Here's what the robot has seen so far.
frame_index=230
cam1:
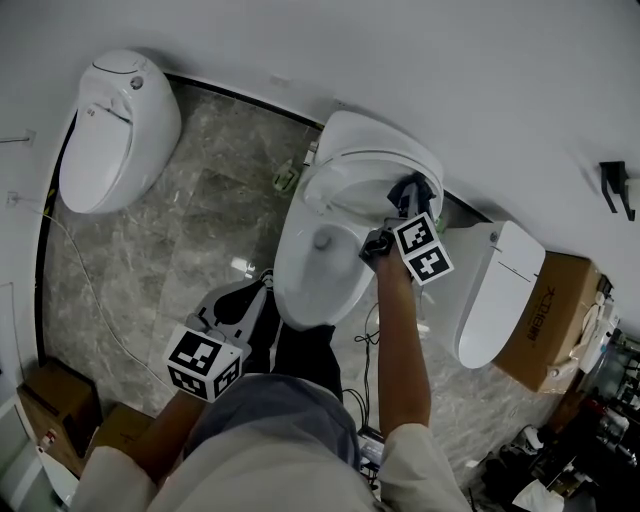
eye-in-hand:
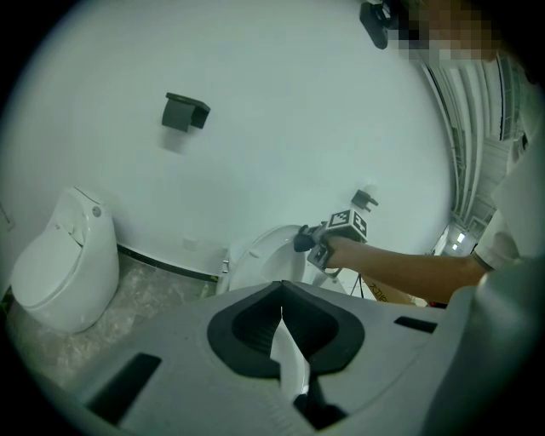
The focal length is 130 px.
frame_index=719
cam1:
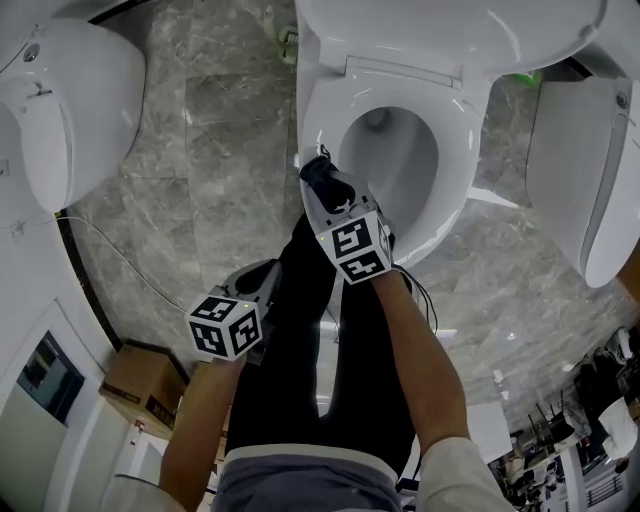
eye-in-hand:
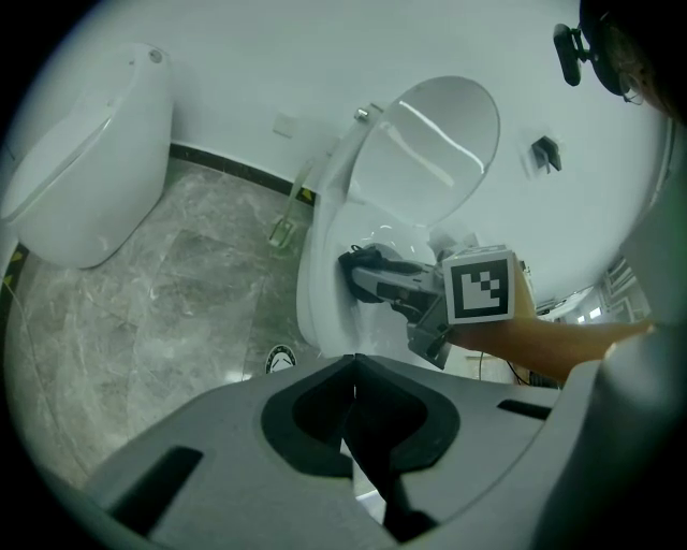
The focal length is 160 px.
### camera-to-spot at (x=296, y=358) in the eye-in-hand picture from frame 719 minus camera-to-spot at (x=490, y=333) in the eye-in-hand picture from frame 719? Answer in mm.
With the spot at (x=490, y=333) in the eye-in-hand picture from frame 719 set to zero depth, the spot at (x=296, y=358) in the eye-in-hand picture from frame 719 sits at 391 mm.

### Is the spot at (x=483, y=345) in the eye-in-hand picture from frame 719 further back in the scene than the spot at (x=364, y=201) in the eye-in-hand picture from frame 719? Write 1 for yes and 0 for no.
0

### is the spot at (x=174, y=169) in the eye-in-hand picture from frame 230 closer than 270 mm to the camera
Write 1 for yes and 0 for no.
0

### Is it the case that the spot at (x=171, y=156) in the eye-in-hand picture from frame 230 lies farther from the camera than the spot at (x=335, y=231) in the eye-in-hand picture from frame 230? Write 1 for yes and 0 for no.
1

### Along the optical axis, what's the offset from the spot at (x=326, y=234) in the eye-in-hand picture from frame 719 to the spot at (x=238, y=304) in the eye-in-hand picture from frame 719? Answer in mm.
From the camera, the spot at (x=238, y=304) in the eye-in-hand picture from frame 719 is more distant than the spot at (x=326, y=234) in the eye-in-hand picture from frame 719 by 190 mm.

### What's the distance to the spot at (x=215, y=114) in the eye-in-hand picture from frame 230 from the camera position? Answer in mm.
The spot at (x=215, y=114) in the eye-in-hand picture from frame 230 appears at a camera distance of 443 mm.

